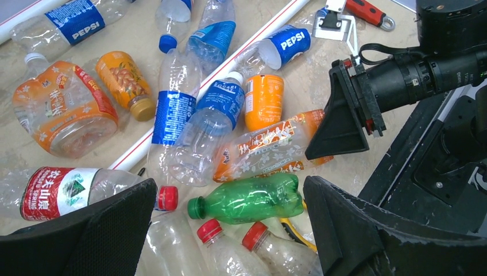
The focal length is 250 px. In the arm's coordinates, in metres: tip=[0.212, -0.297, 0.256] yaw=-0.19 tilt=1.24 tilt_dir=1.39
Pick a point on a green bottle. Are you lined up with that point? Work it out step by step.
Green bottle: at (251, 199)
Going straight down, the gripper lands at: (241, 216)
Offset right in the picture ≈ 0.012 m
Offset up in the picture ≈ 0.021 m
Picture right, in the arm's axes = (cos(yaw), sin(yaw)) = (cos(-0.19), sin(-0.19)) = (0.982, -0.189)
Picture up, in the arm's axes = (-sin(yaw), cos(yaw)) = (0.189, 0.982)
Move = offset right × picture right + offset up × picture up = 0.012 × (0.982, -0.189) + 0.021 × (0.189, 0.982) = (0.016, 0.018) m
Goal = tip + move = (0.212, -0.297) + (0.016, 0.018) = (0.228, -0.279) m
Distance to move = √(0.016² + 0.018²) = 0.024 m
Lined up (within 0.02 m)? 0.024 ≥ 0.02, so no
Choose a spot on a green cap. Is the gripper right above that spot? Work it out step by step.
Green cap: at (195, 203)
Going straight down, the gripper lands at: (241, 216)
Offset right in the picture ≈ -0.067 m
Offset up in the picture ≈ 0.019 m
Picture right, in the arm's axes = (cos(yaw), sin(yaw)) = (cos(-0.19), sin(-0.19)) = (0.982, -0.189)
Picture up, in the arm's axes = (-sin(yaw), cos(yaw)) = (0.189, 0.982)
Move = offset right × picture right + offset up × picture up = -0.067 × (0.982, -0.189) + 0.019 × (0.189, 0.982) = (-0.062, 0.031) m
Goal = tip + move = (0.212, -0.297) + (-0.062, 0.031) = (0.150, -0.266) m
Distance to move = √((-0.062)² + 0.031²) = 0.069 m
Lined up (within 0.02 m)? 0.069 ≥ 0.02, so no
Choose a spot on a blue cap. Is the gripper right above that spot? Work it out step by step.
Blue cap: at (167, 42)
Going straight down, the gripper lands at: (241, 216)
Offset right in the picture ≈ -0.136 m
Offset up in the picture ≈ 0.293 m
Picture right, in the arm's axes = (cos(yaw), sin(yaw)) = (cos(-0.19), sin(-0.19)) = (0.982, -0.189)
Picture up, in the arm's axes = (-sin(yaw), cos(yaw)) = (0.189, 0.982)
Move = offset right × picture right + offset up × picture up = -0.136 × (0.982, -0.189) + 0.293 × (0.189, 0.982) = (-0.078, 0.313) m
Goal = tip + move = (0.212, -0.297) + (-0.078, 0.313) = (0.134, 0.016) m
Distance to move = √((-0.078)² + 0.313²) = 0.323 m
Lined up (within 0.02 m)? 0.323 ≥ 0.02, so no
